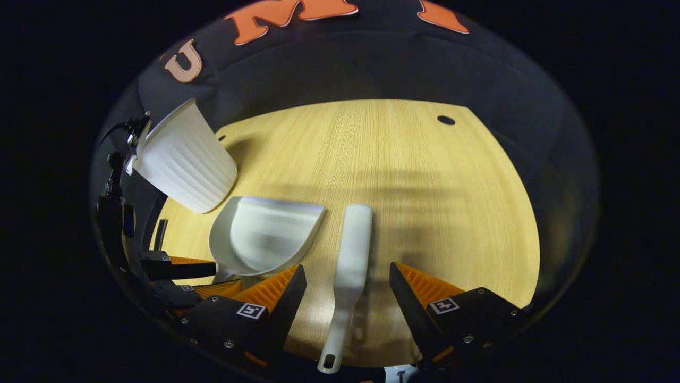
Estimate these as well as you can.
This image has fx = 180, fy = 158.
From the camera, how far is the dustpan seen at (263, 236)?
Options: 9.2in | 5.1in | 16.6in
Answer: 9.2in
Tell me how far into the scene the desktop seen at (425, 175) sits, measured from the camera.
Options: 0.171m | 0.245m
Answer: 0.245m
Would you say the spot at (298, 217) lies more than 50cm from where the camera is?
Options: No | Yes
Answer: No
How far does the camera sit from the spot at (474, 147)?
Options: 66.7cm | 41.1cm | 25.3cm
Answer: 25.3cm
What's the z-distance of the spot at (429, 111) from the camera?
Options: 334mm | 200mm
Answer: 334mm
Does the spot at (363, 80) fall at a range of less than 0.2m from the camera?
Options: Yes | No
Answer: No
